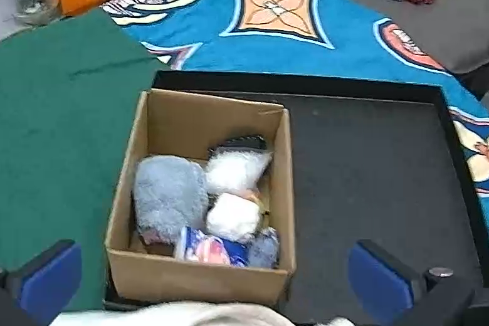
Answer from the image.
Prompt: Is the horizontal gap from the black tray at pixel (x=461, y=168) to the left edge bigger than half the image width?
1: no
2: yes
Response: 2

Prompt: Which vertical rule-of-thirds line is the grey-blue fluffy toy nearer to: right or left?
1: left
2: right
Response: 1

